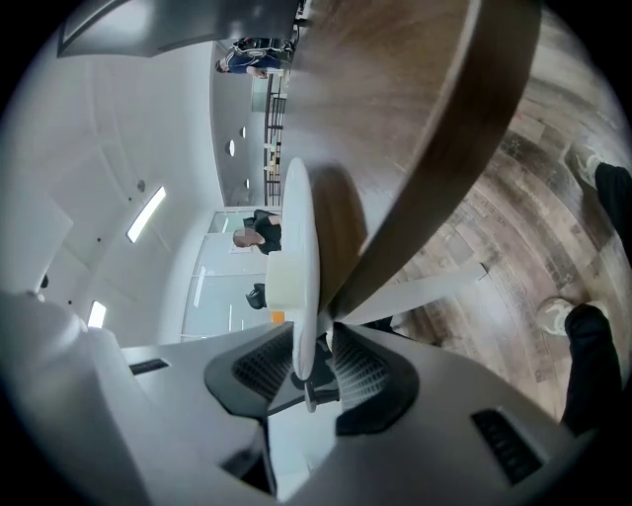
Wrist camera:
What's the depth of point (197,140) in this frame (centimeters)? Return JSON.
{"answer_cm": 227.4}

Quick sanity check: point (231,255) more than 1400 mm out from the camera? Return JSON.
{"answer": true}

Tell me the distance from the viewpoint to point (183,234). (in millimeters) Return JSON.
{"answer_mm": 2882}

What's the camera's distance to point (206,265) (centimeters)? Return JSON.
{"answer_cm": 260.4}

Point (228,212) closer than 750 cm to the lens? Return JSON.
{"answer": true}

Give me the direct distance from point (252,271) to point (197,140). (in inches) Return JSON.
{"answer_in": 122.9}

